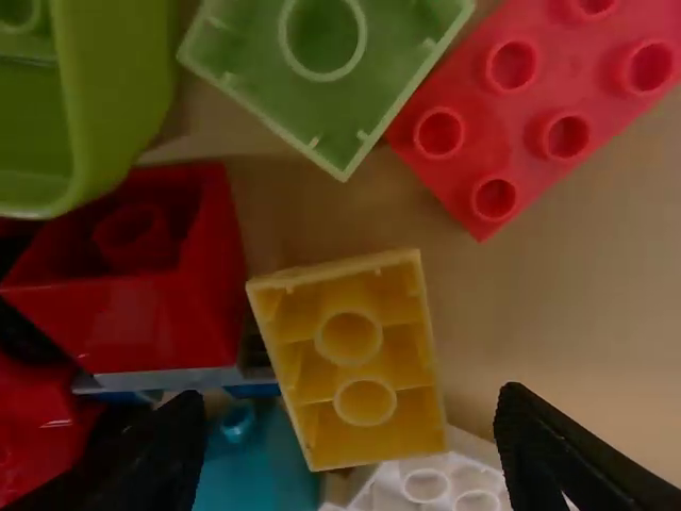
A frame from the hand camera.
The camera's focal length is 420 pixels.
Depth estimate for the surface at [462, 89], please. 7.6 centimeters.
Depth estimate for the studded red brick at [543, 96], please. 7.5 centimeters.
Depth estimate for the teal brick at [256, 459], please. 10.2 centimeters.
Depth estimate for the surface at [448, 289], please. 10.4 centimeters.
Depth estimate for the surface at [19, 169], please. 5.2 centimeters.
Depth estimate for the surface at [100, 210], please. 8.8 centimeters.
